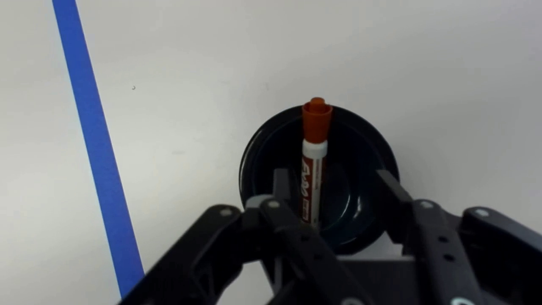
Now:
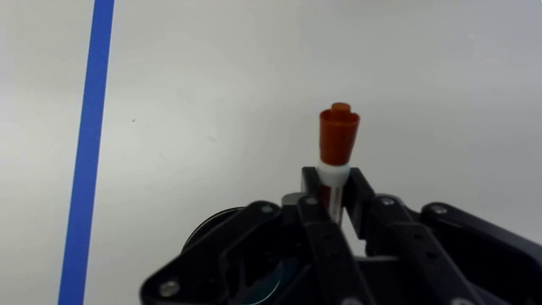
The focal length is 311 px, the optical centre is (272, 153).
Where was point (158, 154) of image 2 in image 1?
[173, 115]
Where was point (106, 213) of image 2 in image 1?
[138, 193]
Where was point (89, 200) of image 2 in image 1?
[115, 185]
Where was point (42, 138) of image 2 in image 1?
[43, 136]
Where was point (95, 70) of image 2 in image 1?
[73, 48]
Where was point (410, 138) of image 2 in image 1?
[442, 14]
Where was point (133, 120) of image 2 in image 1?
[133, 88]
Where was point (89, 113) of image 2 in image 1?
[84, 95]
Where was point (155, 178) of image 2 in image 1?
[179, 141]
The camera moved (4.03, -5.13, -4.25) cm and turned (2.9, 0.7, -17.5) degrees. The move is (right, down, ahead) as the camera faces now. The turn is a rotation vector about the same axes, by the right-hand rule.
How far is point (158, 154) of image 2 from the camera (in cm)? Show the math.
In image 1: (173, 115)
Lens distortion: small
With the camera's turn undone = (173, 115) rotated by (-2.9, -0.7, 17.5) degrees = (183, 102)
Parallax in y = 102 - 154 = -52 px
Pixels from centre = 102 - 153 = -51 px
Depth = (focal length * move down - pixels from centre * move ahead) / parallax = (311 * (-5.13) - (-51) * (-4.25)) / (-52) = (-1595.43 - 216.75) / (-52) = -1812.18 / (-52) = 34.8 cm
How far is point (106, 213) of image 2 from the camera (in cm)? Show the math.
In image 1: (138, 193)
Lens distortion: small
With the camera's turn undone = (138, 193) rotated by (-2.9, -0.7, 17.5) degrees = (125, 166)
Parallax in y = 166 - 213 = -47 px
Pixels from centre = 166 - 153 = 13 px
Depth = (focal length * move down - pixels from centre * move ahead) / parallax = (311 * (-5.13) - 13 * (-4.25)) / (-47) = (-1595.43 - (-55.25)) / (-47) = -1540.18 / (-47) = 32.8 cm
